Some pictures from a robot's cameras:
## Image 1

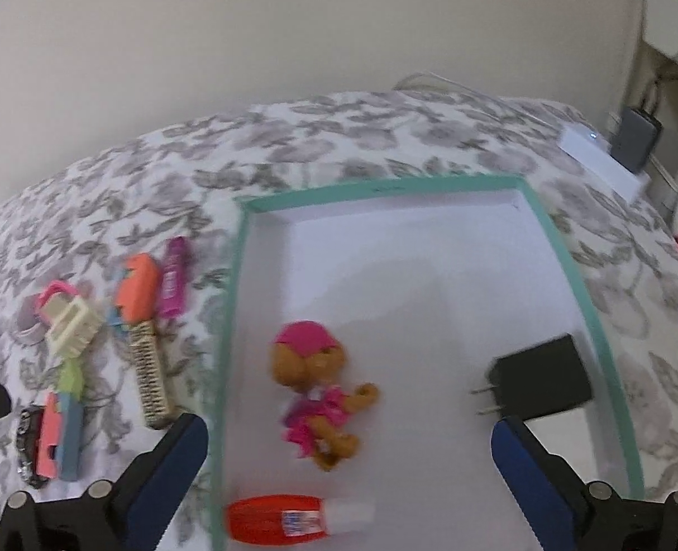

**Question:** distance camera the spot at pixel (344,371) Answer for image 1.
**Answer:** 20 centimetres

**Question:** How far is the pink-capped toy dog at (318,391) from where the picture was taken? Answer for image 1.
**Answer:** 16 centimetres

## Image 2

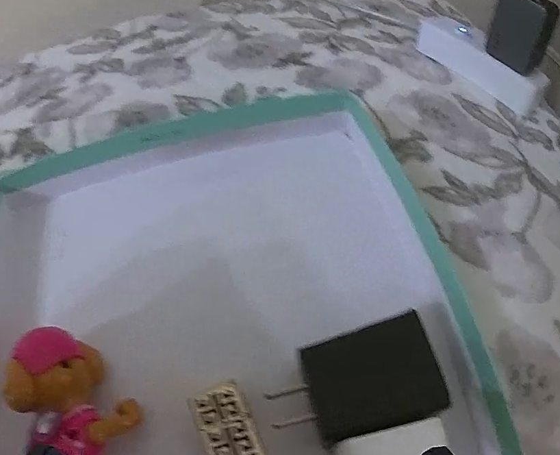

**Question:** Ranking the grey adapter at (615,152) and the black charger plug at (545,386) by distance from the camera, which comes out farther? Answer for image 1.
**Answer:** The grey adapter

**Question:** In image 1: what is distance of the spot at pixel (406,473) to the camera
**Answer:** 16 centimetres

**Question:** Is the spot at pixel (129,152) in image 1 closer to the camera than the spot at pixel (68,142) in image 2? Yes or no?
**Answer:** No

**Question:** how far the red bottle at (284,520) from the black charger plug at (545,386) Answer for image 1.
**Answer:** 15 centimetres

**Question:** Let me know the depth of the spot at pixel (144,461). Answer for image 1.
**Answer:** 7 centimetres

